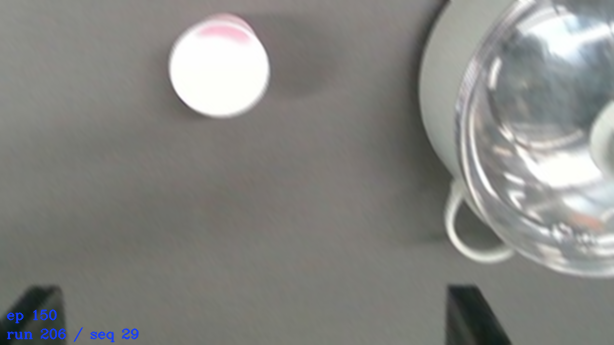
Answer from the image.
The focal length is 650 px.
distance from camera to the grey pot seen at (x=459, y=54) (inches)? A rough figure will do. Its depth is about 19 inches.
